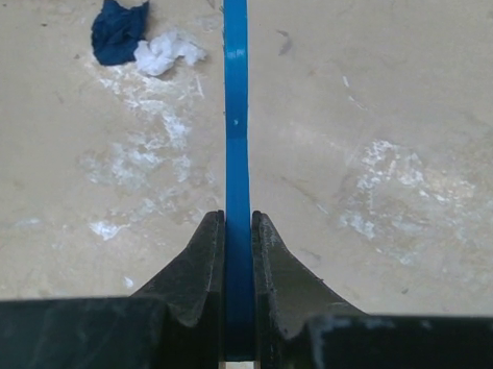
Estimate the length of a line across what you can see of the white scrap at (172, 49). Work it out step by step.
Real span ≈ 4.8 cm
Endpoints: (137, 61), (194, 43)
Span in pixels = sqrt((194 - 137)^2 + (61 - 43)^2) = 60 px
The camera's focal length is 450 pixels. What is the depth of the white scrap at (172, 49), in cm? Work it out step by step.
Distance from the camera = focal length * real span / span in pixels = 450 * 4.8 / 60 = 36.0 cm
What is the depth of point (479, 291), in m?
0.336
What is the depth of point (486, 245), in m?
0.335
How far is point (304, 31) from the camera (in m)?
0.350
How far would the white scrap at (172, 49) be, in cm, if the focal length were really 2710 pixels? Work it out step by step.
Distance from the camera = focal length * real span / span in pixels = 2710 * 4.8 / 60 = 216.8 cm
